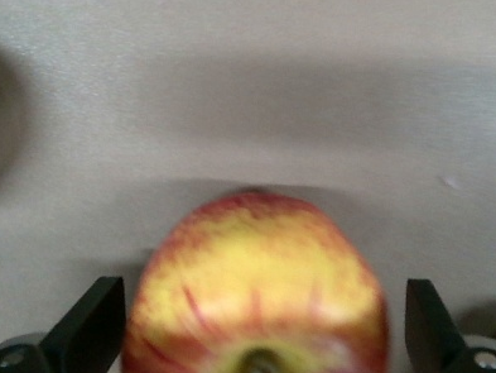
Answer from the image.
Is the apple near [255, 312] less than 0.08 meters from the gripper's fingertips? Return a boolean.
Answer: true
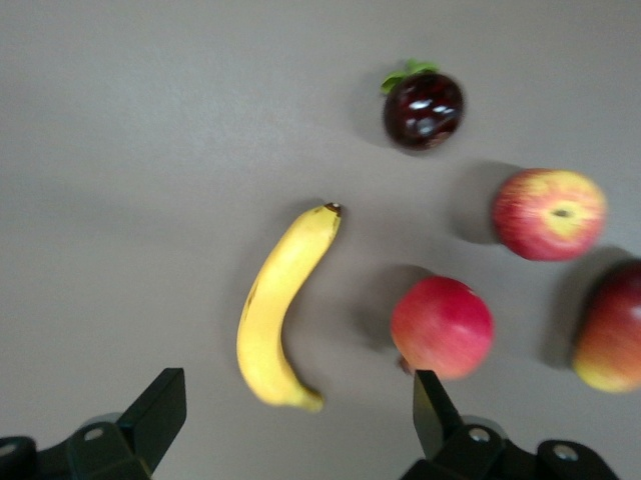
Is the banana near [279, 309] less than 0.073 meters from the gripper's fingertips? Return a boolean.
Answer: false
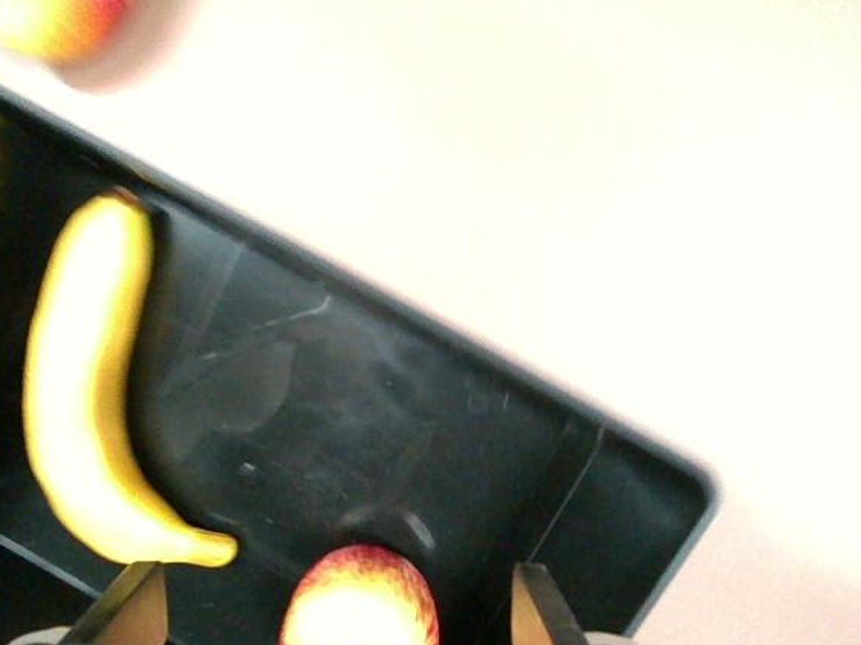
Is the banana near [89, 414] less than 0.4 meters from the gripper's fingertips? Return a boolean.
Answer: true
